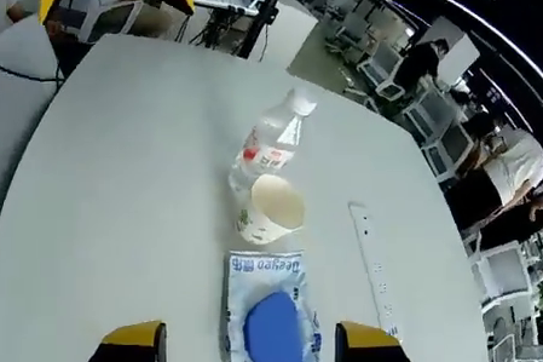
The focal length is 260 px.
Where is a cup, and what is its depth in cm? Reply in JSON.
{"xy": [270, 216], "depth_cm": 28.4}
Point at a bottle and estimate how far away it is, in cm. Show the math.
Location: (270, 147)
Opposite edges: (252, 129), (293, 155)
Apparent size = √((293 - 252)² + (155 - 129)²) = 49 px
True size ≈ 5.8 cm
Depth = focal length × true size / apparent size = 260 × 5.8 / 49 = 30.8 cm
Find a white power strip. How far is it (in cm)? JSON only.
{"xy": [371, 248], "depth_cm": 43.4}
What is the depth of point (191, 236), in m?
0.316
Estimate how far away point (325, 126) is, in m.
0.592
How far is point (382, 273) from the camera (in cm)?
41.5
